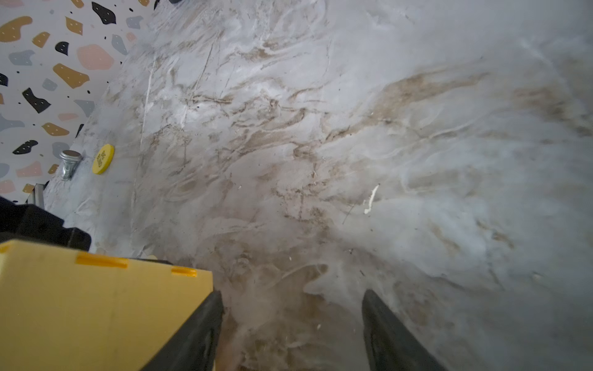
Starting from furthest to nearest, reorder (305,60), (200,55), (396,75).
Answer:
(200,55) → (305,60) → (396,75)

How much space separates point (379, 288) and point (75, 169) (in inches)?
21.74

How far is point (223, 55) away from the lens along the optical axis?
26.9 cm

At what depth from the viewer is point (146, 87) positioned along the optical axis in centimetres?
35.8

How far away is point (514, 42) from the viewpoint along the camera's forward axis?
119 mm

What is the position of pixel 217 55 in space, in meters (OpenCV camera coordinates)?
(-0.098, -0.158, 0.275)

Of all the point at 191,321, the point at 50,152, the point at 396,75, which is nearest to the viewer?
the point at 191,321

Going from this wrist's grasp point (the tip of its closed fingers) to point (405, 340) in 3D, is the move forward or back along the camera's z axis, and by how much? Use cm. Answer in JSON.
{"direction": "back", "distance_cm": 2.9}

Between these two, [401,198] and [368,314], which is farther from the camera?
[401,198]

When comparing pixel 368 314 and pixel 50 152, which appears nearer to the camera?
pixel 368 314

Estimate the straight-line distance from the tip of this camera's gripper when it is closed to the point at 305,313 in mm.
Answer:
42

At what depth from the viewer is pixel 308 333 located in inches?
4.85

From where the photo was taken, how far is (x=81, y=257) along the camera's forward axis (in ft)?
0.299

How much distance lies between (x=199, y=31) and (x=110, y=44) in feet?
1.144

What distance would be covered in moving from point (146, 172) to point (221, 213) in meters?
0.154

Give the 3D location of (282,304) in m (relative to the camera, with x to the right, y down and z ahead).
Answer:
(-0.006, 0.074, 0.136)

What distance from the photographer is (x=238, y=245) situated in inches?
6.54

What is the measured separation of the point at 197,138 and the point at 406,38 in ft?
0.711

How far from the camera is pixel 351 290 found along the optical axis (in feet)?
0.391

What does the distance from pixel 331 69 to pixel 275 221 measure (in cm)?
12.7

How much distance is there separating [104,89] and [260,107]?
1.824 feet

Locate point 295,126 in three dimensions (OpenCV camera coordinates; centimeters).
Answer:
(0.3, -4.4, 17.6)

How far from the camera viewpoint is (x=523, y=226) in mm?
95

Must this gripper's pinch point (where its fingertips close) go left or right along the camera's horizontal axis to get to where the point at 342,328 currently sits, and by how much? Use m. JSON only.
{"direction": "right", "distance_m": 0.030}

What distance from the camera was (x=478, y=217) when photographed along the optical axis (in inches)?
4.06

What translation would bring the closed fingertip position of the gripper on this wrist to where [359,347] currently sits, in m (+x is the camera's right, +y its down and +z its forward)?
(0.037, 0.031, 0.015)

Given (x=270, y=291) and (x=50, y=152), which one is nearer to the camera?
(x=270, y=291)
